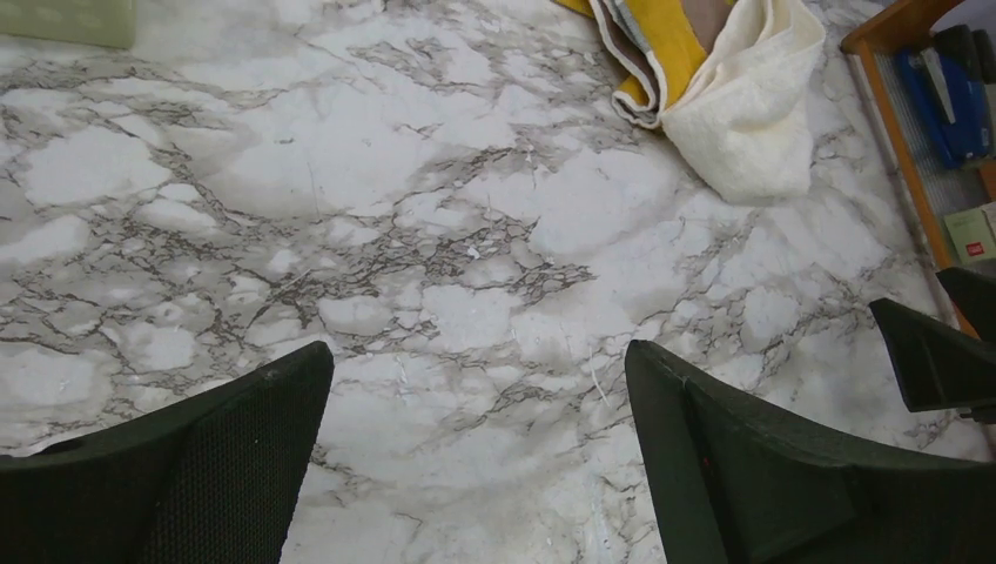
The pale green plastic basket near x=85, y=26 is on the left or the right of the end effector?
left

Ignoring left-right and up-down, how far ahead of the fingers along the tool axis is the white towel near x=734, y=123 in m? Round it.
0.26 m

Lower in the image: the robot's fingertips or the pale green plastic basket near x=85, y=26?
the robot's fingertips

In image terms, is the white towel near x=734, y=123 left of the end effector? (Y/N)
N

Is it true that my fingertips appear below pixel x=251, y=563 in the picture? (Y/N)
N

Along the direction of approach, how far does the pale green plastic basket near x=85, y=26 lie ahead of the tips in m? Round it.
0.18 m

